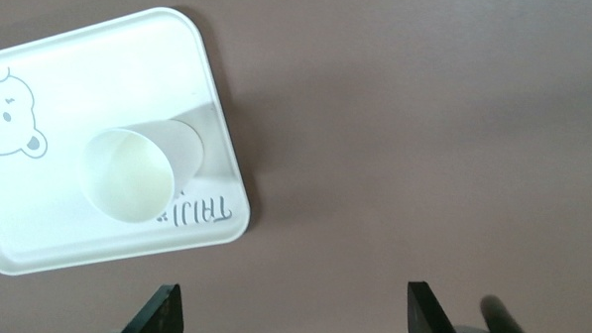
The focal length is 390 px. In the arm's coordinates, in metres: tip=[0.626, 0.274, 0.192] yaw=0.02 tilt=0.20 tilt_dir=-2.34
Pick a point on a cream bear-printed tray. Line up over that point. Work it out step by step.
Cream bear-printed tray: at (133, 68)
Going straight down, the gripper lands at: (335, 161)
Offset right in the image ≈ -0.181 m
Offset up in the image ≈ 0.085 m
Image right, in the arm's axes = (cos(yaw), sin(yaw)) = (cos(0.02), sin(0.02)) = (1.000, 0.020)
Image up, in the arm's axes = (-sin(yaw), cos(yaw)) = (-0.020, 1.000)
Move = offset right × image right + offset up × image up = -0.181 × (1.000, 0.020) + 0.085 × (-0.020, 1.000) = (-0.183, 0.081) m
Target = tip + move = (0.626, 0.274) + (-0.183, 0.081) = (0.443, 0.355) m
Length of the move = √((-0.183)² + 0.081²) = 0.200 m
Lined up to begin with (within 0.02 m)? 0.200 ≥ 0.02, so no
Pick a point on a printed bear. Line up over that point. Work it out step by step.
Printed bear: at (18, 133)
Going straight down, the gripper lands at: (335, 161)
Offset right in the image ≈ -0.312 m
Offset up in the image ≈ 0.023 m
Image right, in the arm's axes = (cos(yaw), sin(yaw)) = (cos(0.02), sin(0.02)) = (1.000, 0.020)
Image up, in the arm's axes = (-sin(yaw), cos(yaw)) = (-0.020, 1.000)
Move = offset right × image right + offset up × image up = -0.312 × (1.000, 0.020) + 0.023 × (-0.020, 1.000) = (-0.312, 0.017) m
Target = tip + move = (0.626, 0.274) + (-0.312, 0.017) = (0.314, 0.291) m
Length of the move = √((-0.312)² + 0.017²) = 0.312 m
Lined up to begin with (within 0.02 m)? 0.312 ≥ 0.02, so no
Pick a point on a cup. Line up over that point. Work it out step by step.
Cup: at (135, 167)
Going straight down, the gripper lands at: (335, 161)
Offset right in the image ≈ -0.174 m
Offset up in the image ≈ -0.001 m
Image right, in the arm's axes = (cos(yaw), sin(yaw)) = (cos(0.02), sin(0.02)) = (1.000, 0.020)
Image up, in the arm's axes = (-sin(yaw), cos(yaw)) = (-0.020, 1.000)
Move = offset right × image right + offset up × image up = -0.174 × (1.000, 0.020) + (-0.001) × (-0.020, 1.000) = (-0.174, -0.004) m
Target = tip + move = (0.626, 0.274) + (-0.174, -0.004) = (0.452, 0.270) m
Length of the move = √((-0.174)² + (-0.004)²) = 0.174 m
Lined up to begin with (within 0.02 m)? 0.174 ≥ 0.02, so no
